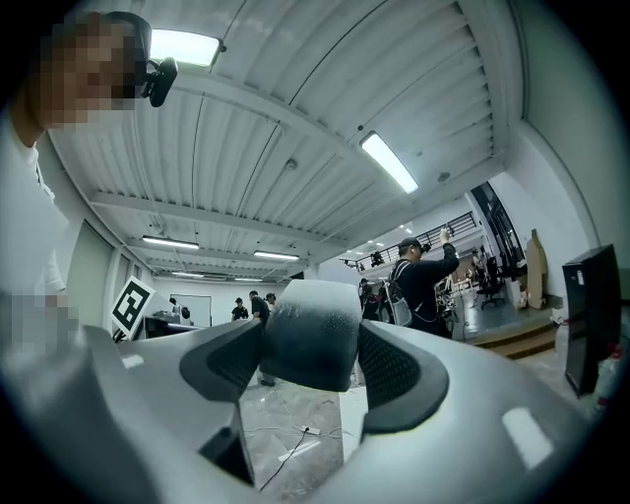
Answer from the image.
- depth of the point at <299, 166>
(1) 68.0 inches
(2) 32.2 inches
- 1
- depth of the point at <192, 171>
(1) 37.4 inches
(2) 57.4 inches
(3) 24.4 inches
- 2
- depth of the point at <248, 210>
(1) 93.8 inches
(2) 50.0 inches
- 1
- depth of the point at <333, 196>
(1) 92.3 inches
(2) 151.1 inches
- 1
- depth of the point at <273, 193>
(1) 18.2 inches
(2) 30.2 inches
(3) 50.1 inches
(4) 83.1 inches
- 4
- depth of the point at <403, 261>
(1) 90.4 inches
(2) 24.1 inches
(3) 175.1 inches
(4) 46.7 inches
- 4
